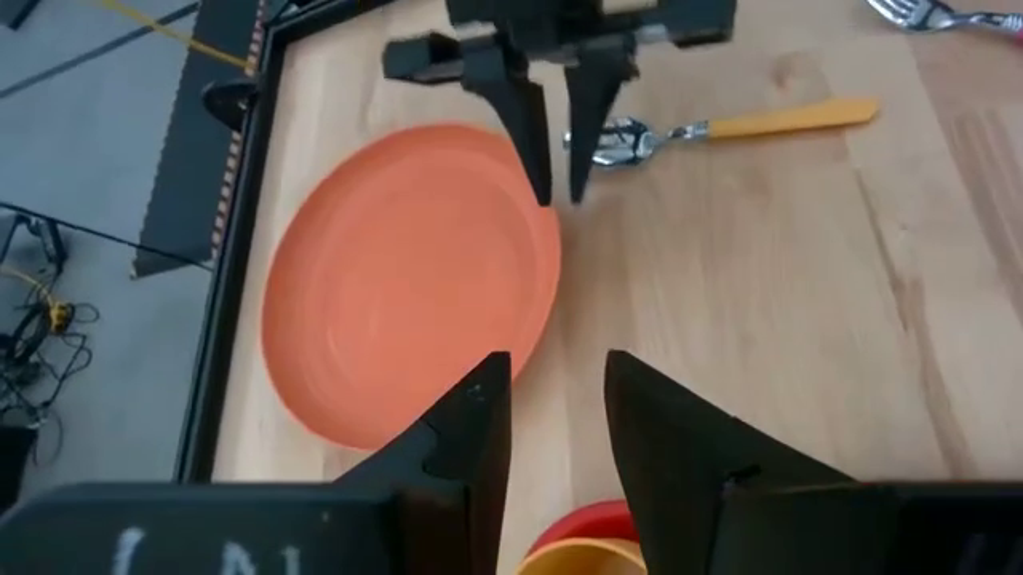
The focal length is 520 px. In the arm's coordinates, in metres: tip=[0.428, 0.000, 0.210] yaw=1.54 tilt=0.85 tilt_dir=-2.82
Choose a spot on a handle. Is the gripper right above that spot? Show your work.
Handle: pixel (843, 111)
Spot straight below the gripper: (674, 473)
Offset right in the picture ≈ 0.128 m
Offset up in the picture ≈ 0.205 m
Picture right, in the arm's axes = (cos(yaw), sin(yaw)) = (cos(1.54), sin(1.54)) = (0.031, 1.000)
Picture up, in the arm's axes = (-sin(yaw), cos(yaw)) = (-1.000, 0.031)
Move = offset right × picture right + offset up × picture up = 0.128 × (0.031, 1.000) + 0.205 × (-1.000, 0.031) = (-0.201, 0.134) m
Target = tip + move = (0.428, 0.000) + (-0.201, 0.134) = (0.227, 0.134) m
Length of the move = √((-0.201)² + 0.134²) = 0.242 m
Lined up (within 0.02 m)? 0.242 ≥ 0.02, so no
